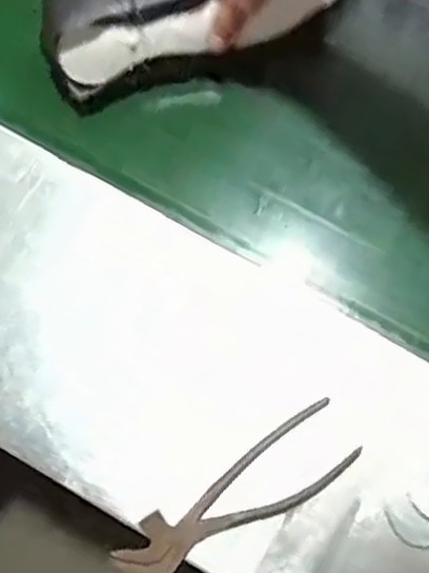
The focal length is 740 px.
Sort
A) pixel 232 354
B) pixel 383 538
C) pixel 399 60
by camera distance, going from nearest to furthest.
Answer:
pixel 383 538, pixel 232 354, pixel 399 60

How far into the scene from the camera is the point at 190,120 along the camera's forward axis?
69.3 cm

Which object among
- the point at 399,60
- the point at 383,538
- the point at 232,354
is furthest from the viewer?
the point at 399,60

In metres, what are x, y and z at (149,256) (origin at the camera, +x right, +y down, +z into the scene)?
(-0.053, -0.025, 0.617)

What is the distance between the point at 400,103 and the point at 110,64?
0.258 meters

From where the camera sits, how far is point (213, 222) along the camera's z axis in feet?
2.120

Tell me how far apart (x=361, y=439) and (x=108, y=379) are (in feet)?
0.671

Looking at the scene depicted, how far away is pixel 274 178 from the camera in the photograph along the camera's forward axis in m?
0.639

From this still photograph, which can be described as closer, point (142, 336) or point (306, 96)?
point (142, 336)

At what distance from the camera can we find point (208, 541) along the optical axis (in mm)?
542

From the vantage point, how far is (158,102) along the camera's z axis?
696 mm

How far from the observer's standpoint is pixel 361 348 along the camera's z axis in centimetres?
57.0

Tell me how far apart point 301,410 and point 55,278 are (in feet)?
0.748

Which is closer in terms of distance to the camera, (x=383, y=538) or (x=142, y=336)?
(x=383, y=538)

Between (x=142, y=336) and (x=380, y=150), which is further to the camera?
(x=380, y=150)

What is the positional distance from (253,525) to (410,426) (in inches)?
5.50

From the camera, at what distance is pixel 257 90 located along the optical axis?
669mm

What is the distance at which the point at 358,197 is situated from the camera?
0.635m

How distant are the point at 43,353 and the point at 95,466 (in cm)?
10.0

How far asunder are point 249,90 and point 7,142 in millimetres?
215

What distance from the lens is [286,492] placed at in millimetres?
554

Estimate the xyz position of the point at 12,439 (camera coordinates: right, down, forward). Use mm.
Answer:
(-155, 118, 579)

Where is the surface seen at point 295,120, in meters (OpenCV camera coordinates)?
(0.072, -0.146, 0.652)
